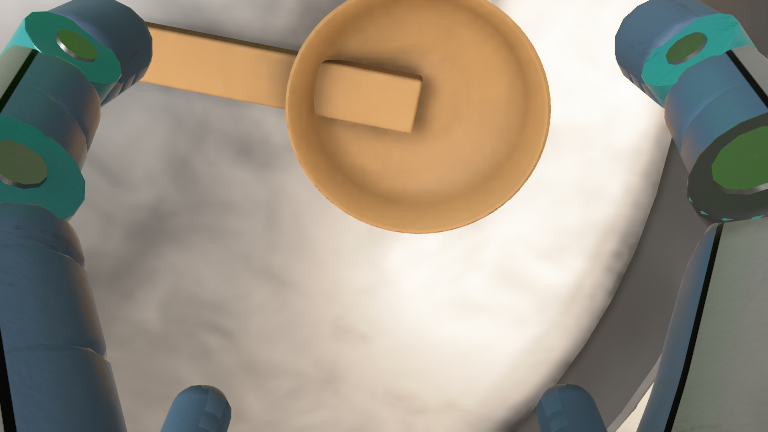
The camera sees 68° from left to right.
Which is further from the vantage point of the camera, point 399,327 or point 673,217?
point 399,327

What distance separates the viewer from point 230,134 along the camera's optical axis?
1.014 ft

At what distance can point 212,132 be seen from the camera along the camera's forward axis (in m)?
0.309

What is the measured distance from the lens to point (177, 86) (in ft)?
0.926

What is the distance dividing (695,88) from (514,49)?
0.190m

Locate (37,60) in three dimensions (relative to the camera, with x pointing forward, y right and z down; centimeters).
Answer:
(7.2, -4.4, -2.0)

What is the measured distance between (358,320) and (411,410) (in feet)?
0.307

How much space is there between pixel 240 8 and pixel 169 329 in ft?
0.721

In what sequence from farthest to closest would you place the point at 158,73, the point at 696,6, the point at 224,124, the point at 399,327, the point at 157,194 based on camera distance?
1. the point at 399,327
2. the point at 157,194
3. the point at 224,124
4. the point at 158,73
5. the point at 696,6

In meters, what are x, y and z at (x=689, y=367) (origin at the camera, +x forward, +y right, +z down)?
(0.049, 0.026, 0.013)

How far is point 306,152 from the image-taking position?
27.8cm

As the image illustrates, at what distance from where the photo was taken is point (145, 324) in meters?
0.382

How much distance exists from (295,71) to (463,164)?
0.099 meters

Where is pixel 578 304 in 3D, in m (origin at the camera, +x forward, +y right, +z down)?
(0.364, 0.124, 0.056)

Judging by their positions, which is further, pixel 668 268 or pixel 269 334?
pixel 269 334

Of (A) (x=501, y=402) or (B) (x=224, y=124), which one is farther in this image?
(A) (x=501, y=402)

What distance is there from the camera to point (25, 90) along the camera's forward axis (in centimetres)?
6.7

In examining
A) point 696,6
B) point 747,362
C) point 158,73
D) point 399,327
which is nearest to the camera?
point 747,362

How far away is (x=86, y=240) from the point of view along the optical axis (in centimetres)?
34.8

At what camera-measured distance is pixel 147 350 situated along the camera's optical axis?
0.394m

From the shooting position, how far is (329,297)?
366 millimetres

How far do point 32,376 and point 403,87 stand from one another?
240 millimetres

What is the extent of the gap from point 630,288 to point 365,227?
6.45 inches
